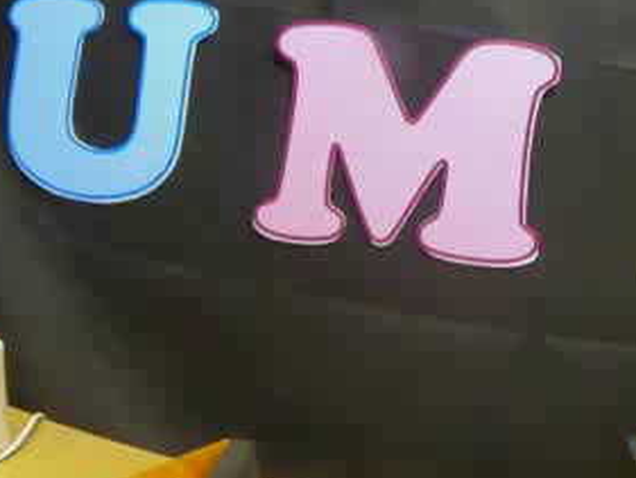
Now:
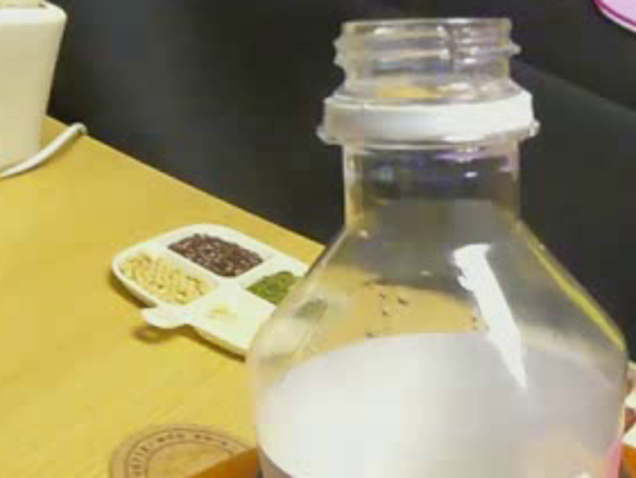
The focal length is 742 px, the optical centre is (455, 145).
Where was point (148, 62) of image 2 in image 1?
[77, 357]
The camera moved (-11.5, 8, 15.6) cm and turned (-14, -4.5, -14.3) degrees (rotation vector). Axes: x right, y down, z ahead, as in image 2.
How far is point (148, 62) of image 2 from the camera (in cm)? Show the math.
Same point in image 1: (77, 357)
Lens distortion: too large to triangulate
Depth: about 78.8 cm
